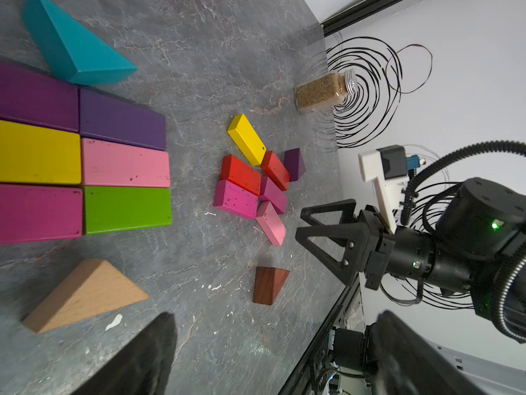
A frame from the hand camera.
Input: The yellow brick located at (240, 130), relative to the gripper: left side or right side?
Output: left
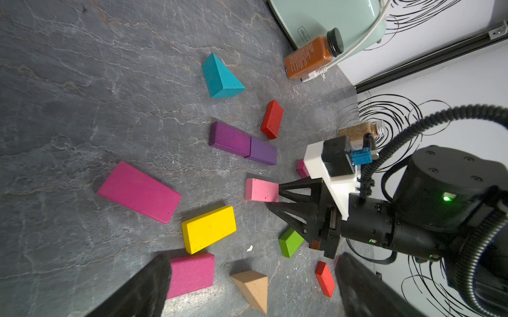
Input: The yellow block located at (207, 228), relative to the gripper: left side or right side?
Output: left
